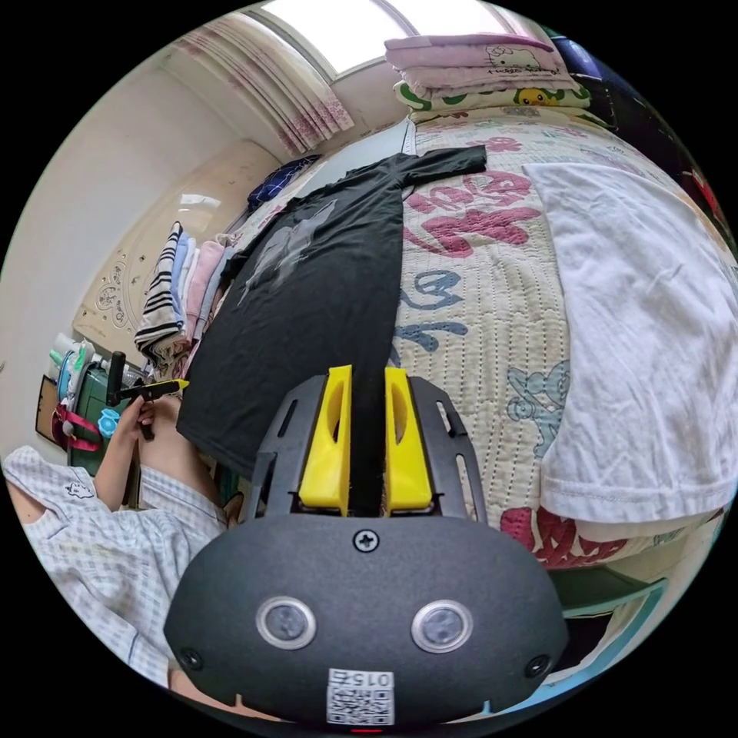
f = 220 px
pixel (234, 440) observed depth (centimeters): 24.1
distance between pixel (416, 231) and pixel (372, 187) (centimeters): 19.4
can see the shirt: yes
